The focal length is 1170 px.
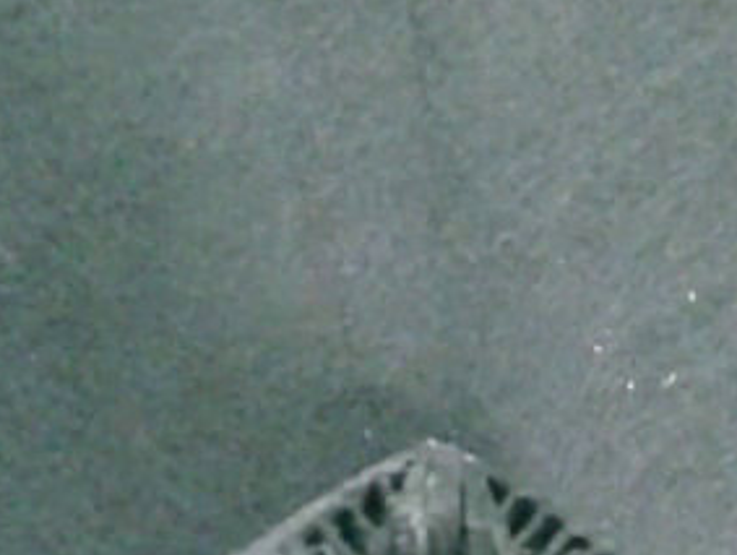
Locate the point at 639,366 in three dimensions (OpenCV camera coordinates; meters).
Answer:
(0.034, 0.011, 0.146)

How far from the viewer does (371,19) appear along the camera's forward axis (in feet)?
0.535

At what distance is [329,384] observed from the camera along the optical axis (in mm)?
156

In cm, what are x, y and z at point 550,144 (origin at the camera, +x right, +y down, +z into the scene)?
(2.4, -1.8, 15.4)

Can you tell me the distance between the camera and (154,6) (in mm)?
171

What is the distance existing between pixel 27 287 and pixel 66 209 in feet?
0.039

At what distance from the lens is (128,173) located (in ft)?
0.550

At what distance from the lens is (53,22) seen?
17.4 cm

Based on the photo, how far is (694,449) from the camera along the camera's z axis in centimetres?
14.2

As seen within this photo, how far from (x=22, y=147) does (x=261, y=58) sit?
0.035 meters

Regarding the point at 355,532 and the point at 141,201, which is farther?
the point at 141,201

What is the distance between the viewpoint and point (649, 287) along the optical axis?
14.7 centimetres

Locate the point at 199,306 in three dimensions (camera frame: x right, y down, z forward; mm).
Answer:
(-22, 4, 162)

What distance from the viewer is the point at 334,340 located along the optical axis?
157mm

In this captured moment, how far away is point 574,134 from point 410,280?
0.029 m

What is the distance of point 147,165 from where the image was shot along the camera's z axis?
167 millimetres

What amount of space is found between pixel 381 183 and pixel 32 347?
0.052 m

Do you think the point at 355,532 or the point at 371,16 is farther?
the point at 371,16

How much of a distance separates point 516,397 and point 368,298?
0.078ft

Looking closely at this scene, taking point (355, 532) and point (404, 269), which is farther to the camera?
point (404, 269)

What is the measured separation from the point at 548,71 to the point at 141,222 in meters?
0.059
